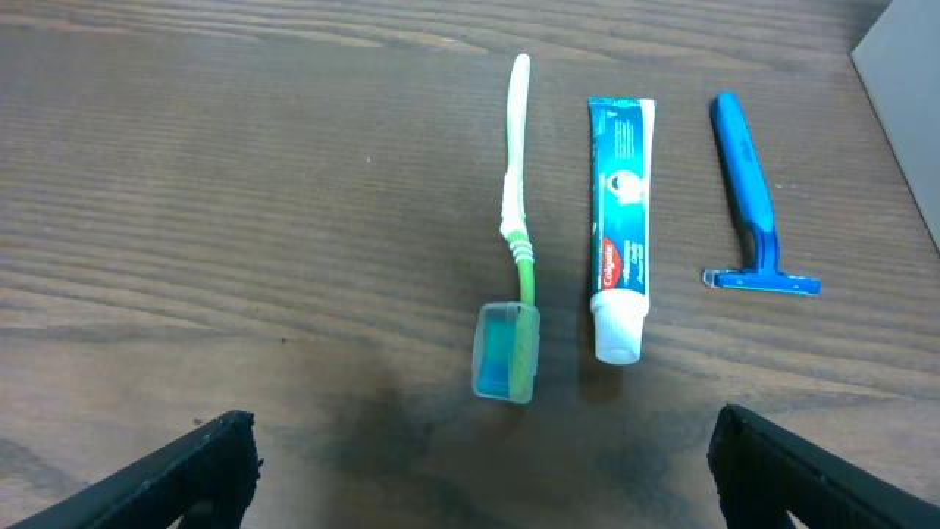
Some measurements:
How far does the blue razor sit to either side of the jaws? Roughly is fine. Tell me briefly.
Answer:
12 centimetres to the right.
How far is the blue razor from me, looking through this camera? Roughly is fine. Answer in a sentence.
Answer:
It's roughly 19 centimetres from the lens.
What three-part shift, in the hand's frame, reaches the toothpaste tube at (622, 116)? Roughly is fine. Answer in a sentence.
Answer:
Shift 7 centimetres to the right, 3 centimetres up and 17 centimetres forward.
